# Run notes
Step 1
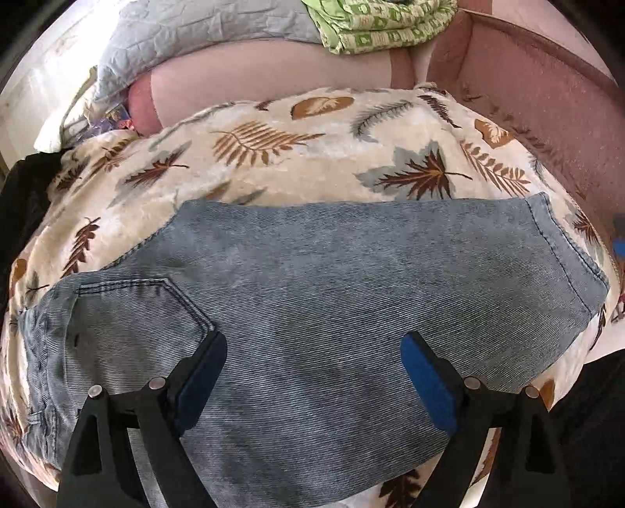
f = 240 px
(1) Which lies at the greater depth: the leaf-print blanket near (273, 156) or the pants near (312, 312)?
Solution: The leaf-print blanket
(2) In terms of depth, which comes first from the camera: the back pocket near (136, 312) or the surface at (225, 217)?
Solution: The back pocket near (136, 312)
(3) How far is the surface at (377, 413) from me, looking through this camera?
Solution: 11.5 cm
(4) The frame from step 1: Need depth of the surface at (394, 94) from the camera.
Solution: 42.9 cm
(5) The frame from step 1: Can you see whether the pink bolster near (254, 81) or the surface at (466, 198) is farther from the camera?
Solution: The pink bolster near (254, 81)
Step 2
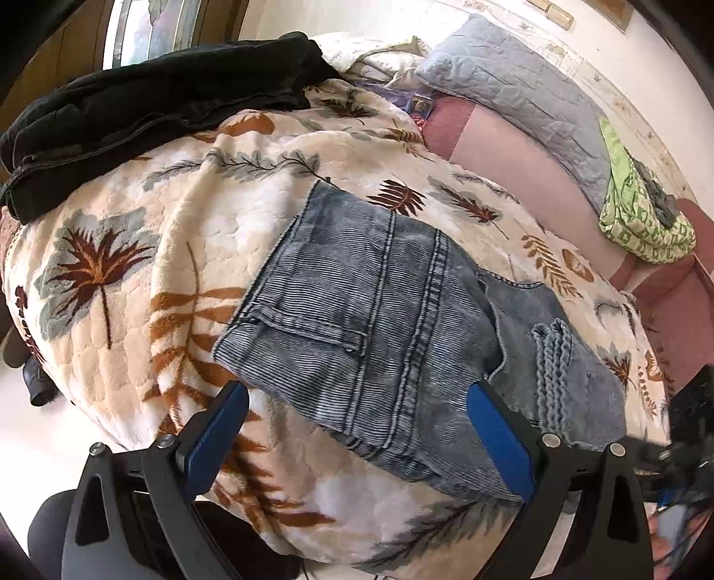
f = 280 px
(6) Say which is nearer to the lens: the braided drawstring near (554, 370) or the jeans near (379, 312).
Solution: The jeans
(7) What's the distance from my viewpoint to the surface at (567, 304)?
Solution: 32.3 cm
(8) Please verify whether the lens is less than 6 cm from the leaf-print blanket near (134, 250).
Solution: No
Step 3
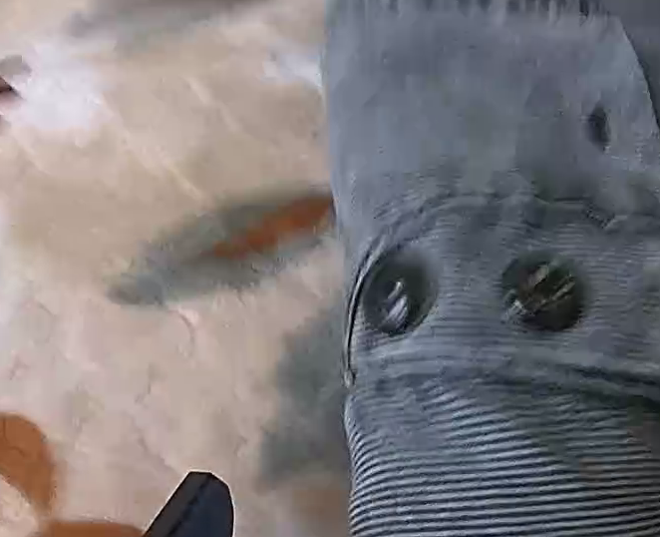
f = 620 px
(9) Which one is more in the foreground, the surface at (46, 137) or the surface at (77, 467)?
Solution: The surface at (77, 467)
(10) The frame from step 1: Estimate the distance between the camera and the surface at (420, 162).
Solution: 26.0 cm
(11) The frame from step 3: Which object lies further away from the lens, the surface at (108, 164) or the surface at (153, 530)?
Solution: The surface at (108, 164)
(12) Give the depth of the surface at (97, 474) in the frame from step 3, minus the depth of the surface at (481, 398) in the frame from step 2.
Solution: 4.0 cm
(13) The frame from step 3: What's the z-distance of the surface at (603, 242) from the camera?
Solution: 10.4 cm
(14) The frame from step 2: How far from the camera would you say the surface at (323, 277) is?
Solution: 15.7 cm
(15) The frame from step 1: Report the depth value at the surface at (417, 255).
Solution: 17.6 cm
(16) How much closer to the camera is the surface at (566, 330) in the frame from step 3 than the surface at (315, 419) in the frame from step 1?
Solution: 2.0 cm
